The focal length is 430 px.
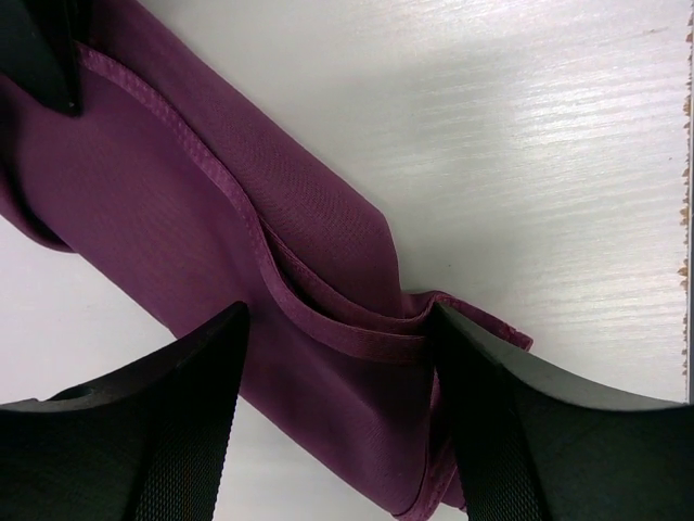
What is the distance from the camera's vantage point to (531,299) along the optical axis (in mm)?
145

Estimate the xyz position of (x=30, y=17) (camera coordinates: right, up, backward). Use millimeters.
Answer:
(-86, 67, -115)

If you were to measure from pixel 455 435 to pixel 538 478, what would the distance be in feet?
0.18

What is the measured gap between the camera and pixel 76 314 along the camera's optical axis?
0.20m

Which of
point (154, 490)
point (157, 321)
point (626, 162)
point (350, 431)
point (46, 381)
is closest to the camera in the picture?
point (154, 490)

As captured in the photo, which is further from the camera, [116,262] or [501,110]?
[116,262]

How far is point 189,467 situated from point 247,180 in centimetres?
8.9

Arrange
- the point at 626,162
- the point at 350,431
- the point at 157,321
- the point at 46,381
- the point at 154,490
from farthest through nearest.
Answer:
1. the point at 46,381
2. the point at 157,321
3. the point at 350,431
4. the point at 626,162
5. the point at 154,490

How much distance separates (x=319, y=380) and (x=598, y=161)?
11.6cm

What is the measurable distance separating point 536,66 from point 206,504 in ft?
0.50

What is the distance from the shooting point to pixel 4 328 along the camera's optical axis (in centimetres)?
21.1

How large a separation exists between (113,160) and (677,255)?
0.19 meters

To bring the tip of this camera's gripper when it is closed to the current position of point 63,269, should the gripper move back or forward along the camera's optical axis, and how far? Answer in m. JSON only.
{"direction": "forward", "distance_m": 0.042}

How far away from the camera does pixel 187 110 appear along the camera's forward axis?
0.14 m

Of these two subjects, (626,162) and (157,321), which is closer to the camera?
(626,162)

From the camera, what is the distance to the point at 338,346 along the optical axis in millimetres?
142

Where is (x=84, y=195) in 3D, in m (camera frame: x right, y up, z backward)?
(-0.101, 0.026, -0.161)

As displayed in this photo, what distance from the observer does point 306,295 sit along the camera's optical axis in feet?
0.48

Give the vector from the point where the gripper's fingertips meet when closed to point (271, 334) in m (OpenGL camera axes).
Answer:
(-0.025, -0.008, -0.006)

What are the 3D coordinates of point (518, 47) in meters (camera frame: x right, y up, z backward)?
(0.051, 0.064, -0.125)

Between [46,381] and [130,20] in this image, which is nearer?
[130,20]

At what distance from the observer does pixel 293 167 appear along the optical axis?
5.66 inches

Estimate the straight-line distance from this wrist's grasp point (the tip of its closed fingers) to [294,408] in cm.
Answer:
4.3

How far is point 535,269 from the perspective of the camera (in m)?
0.14

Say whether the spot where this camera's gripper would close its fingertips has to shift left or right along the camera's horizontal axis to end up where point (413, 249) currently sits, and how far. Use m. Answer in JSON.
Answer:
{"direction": "right", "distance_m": 0.026}

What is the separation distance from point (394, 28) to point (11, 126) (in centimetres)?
14.5

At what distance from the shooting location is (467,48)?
129 mm
